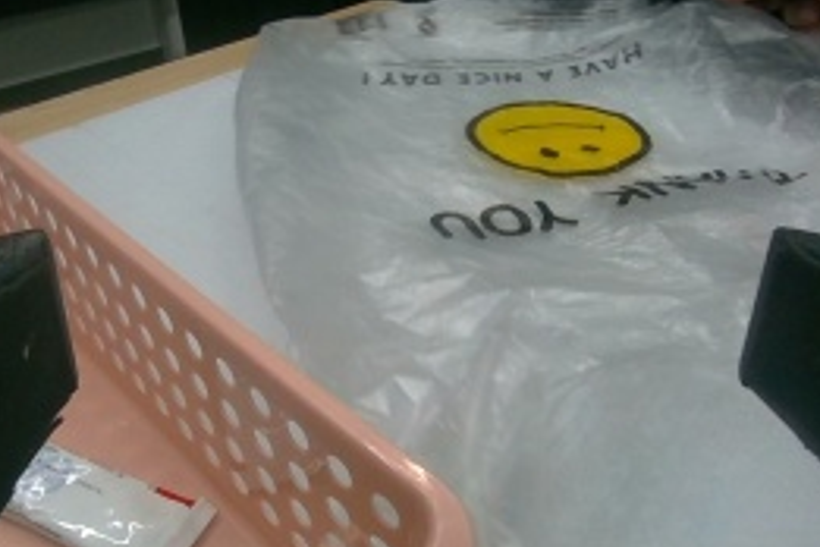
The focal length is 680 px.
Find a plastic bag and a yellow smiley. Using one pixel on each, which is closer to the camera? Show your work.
Plastic bag: pixel (510, 297), depth ≈ 31.5 cm
Yellow smiley: pixel (560, 139), depth ≈ 42.4 cm
Compare the depths: 31.5 < 42.4
Closer: plastic bag
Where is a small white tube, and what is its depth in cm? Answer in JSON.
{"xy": [120, 523], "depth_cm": 21.2}
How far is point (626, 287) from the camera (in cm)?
32.0
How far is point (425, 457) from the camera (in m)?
0.243
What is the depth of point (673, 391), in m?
0.269
